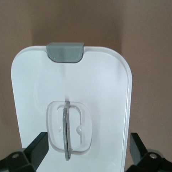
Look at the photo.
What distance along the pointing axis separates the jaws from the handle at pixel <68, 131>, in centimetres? 11.7 cm
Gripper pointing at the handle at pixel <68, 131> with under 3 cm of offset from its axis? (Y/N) N
